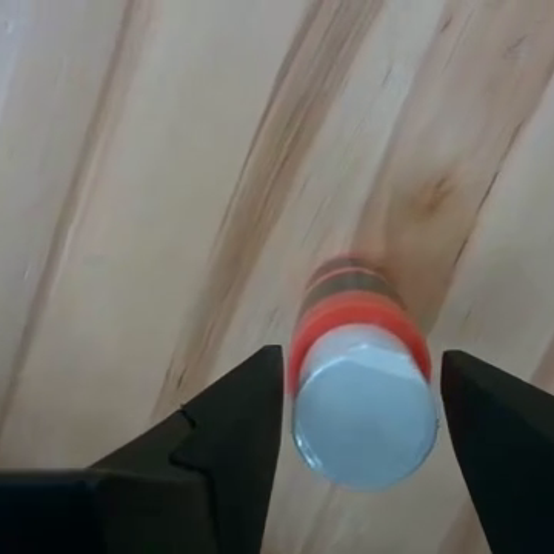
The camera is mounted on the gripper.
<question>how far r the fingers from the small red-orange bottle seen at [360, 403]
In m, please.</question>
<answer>0.021 m</answer>
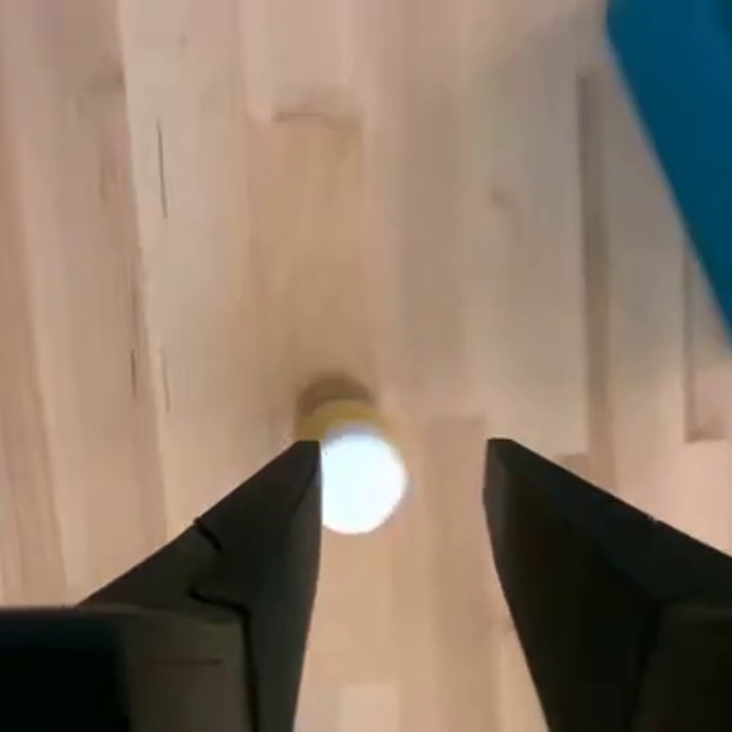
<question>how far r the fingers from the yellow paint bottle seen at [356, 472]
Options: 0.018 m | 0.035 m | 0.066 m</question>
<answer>0.066 m</answer>
